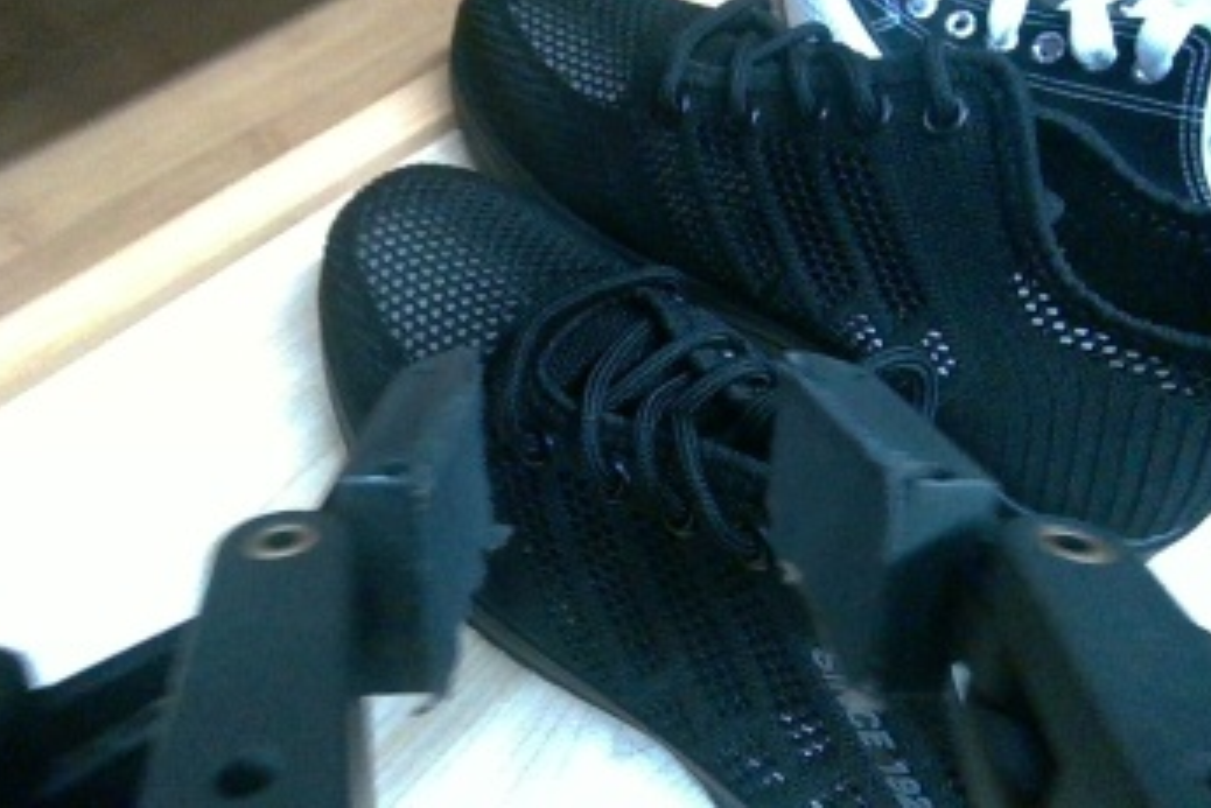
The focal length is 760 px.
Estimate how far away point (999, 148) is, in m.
0.172
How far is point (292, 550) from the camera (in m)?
0.071
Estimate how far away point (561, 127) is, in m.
0.233
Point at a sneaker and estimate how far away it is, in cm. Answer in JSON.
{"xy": [1069, 309], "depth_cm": 17.3}
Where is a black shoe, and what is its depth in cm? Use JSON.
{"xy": [635, 599], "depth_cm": 17.0}
